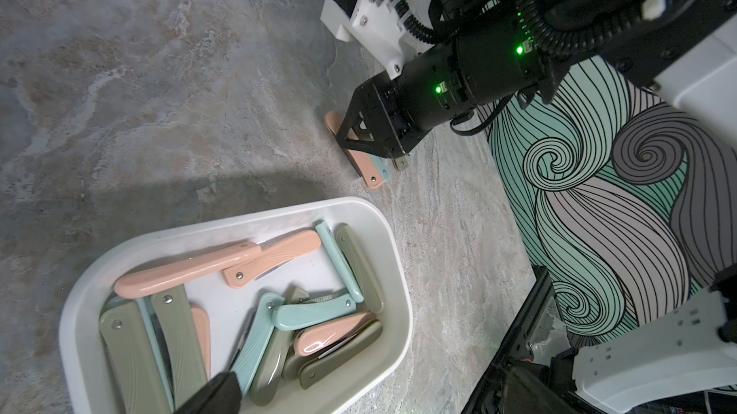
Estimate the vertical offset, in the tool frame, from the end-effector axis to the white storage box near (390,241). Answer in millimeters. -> down by 55 millimetres
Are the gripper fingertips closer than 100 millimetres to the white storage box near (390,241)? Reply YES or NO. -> NO
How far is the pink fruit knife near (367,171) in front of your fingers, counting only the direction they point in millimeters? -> about 279 millimetres
